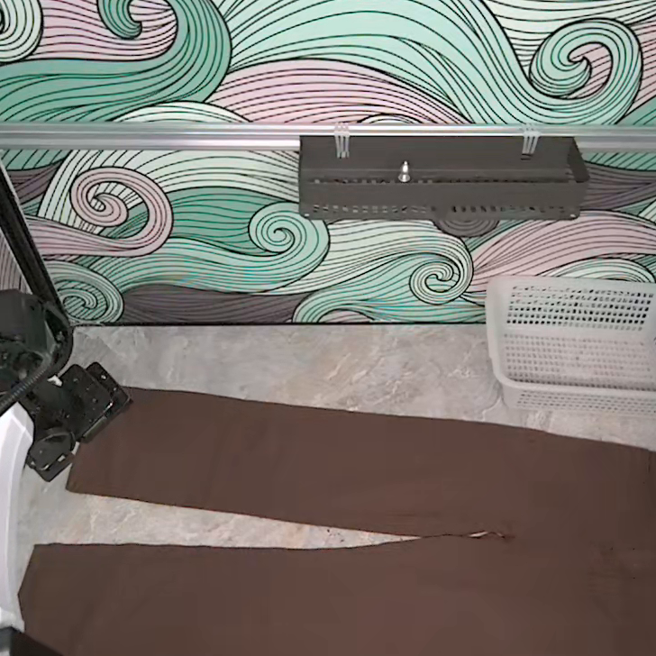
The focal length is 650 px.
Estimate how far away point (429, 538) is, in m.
0.964
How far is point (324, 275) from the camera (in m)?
1.211
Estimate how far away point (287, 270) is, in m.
1.199
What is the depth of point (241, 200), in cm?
109.5
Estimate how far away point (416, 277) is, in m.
1.220
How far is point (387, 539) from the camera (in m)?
0.962
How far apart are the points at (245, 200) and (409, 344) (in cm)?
39.7
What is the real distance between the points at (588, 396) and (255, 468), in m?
0.545
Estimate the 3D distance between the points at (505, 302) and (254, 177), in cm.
50.2
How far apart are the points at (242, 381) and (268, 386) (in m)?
0.046
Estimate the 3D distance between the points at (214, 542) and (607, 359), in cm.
76.1
